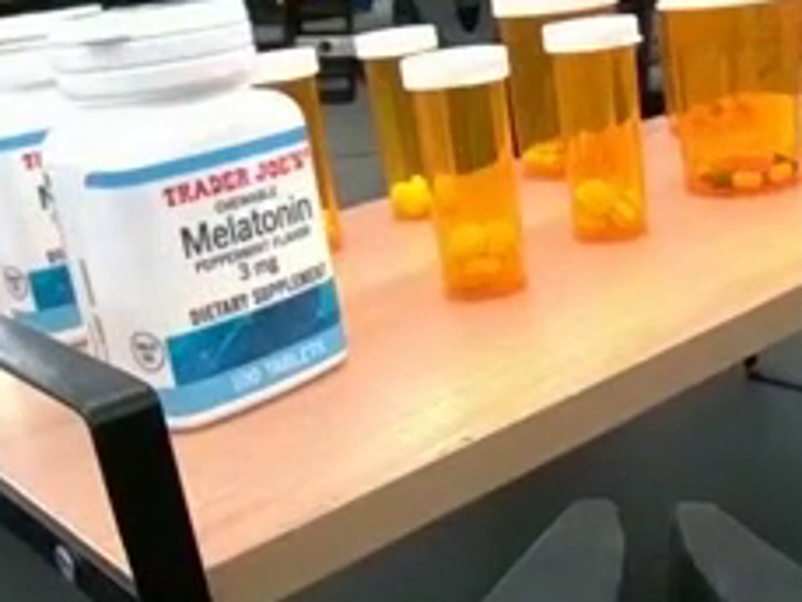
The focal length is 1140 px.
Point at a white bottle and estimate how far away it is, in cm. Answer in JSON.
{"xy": [176, 148], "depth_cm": 22.0}
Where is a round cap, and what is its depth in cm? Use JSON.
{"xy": [604, 29], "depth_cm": 31.4}
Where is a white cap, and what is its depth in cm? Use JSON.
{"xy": [471, 64], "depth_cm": 27.7}
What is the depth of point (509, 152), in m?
0.295
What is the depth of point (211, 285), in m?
0.231
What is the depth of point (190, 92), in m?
0.222
